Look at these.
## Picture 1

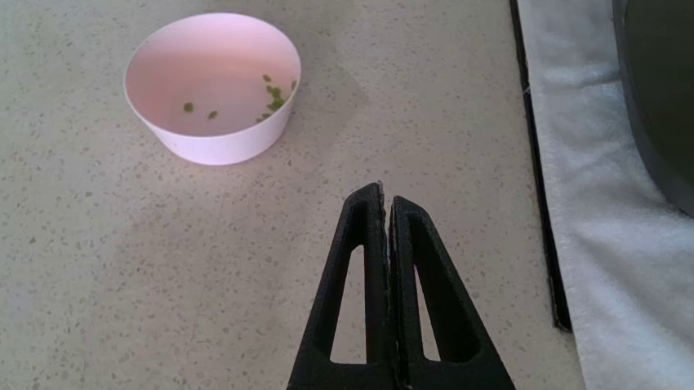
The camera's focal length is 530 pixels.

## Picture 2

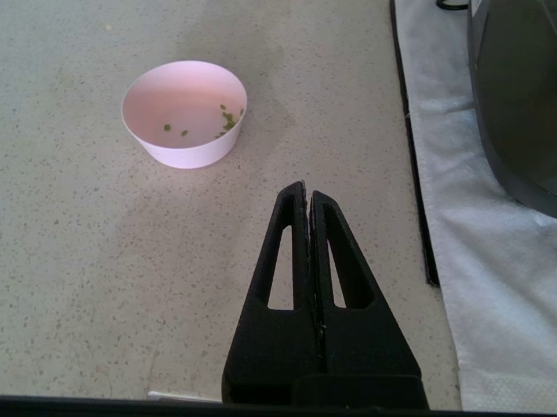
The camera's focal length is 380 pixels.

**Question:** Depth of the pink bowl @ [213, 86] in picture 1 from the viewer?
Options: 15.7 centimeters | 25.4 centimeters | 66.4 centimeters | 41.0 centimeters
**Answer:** 41.0 centimeters

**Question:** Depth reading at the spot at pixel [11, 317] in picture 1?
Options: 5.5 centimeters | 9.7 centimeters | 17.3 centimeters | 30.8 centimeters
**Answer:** 30.8 centimeters

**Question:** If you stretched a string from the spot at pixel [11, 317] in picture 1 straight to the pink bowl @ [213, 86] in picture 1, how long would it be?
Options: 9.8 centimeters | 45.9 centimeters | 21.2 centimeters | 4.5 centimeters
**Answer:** 21.2 centimeters

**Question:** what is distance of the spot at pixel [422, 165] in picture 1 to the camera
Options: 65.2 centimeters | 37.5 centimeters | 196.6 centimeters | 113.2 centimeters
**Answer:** 37.5 centimeters

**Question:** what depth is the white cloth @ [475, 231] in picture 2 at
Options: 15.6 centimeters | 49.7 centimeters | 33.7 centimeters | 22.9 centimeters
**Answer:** 33.7 centimeters

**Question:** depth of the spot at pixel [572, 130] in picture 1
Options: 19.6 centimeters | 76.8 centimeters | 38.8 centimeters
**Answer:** 38.8 centimeters

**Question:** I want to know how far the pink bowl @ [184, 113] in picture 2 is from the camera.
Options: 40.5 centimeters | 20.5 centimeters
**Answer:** 40.5 centimeters

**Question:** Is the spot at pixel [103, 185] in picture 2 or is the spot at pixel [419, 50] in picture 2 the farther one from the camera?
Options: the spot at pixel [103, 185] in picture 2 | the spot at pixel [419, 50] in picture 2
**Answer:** the spot at pixel [419, 50] in picture 2

